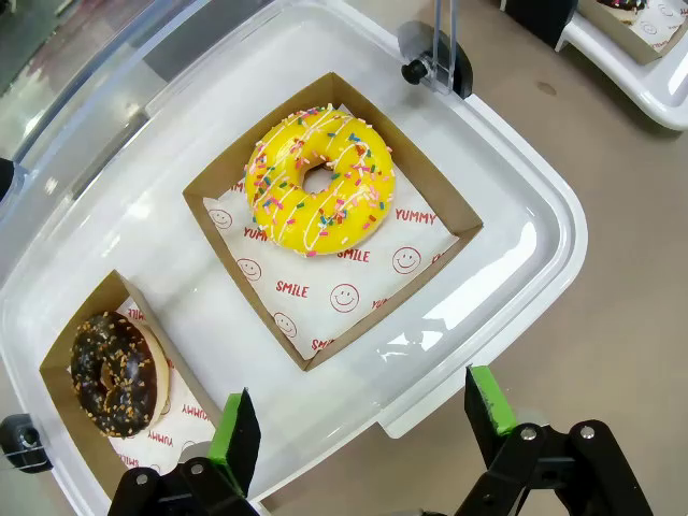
Operator: Would a person carrying the chocolate nut donut at (120, 373) over to the yellow donut at (324, 223) have to move it toward the right or the left side of the photo?
a) left
b) right
Robot: b
Operator: Picture-wise, does getting the chocolate nut donut at (120, 373) to the yellow donut at (324, 223) require moving it down or up?
a) up
b) down
Robot: a
Operator: Is the yellow donut at (324, 223) slimmer than 20 cm?
a) Yes
b) No
Robot: a
